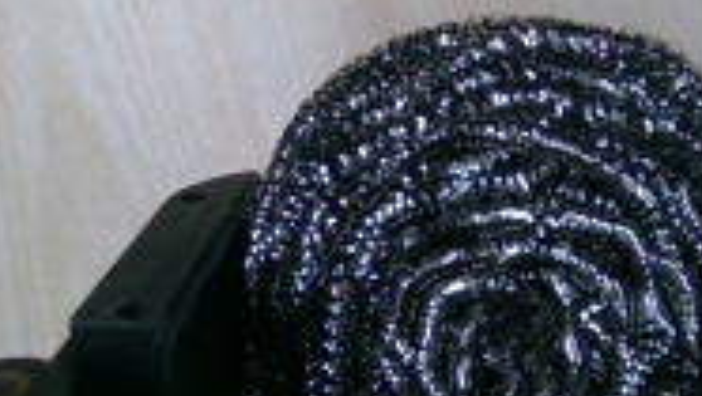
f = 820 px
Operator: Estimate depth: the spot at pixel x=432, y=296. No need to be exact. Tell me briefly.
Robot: The spot at pixel x=432, y=296 sits 8 cm from the camera.
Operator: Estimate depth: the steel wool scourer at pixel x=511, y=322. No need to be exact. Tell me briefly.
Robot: The steel wool scourer at pixel x=511, y=322 sits 8 cm from the camera.
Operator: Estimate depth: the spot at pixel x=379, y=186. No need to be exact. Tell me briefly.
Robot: The spot at pixel x=379, y=186 sits 8 cm from the camera.
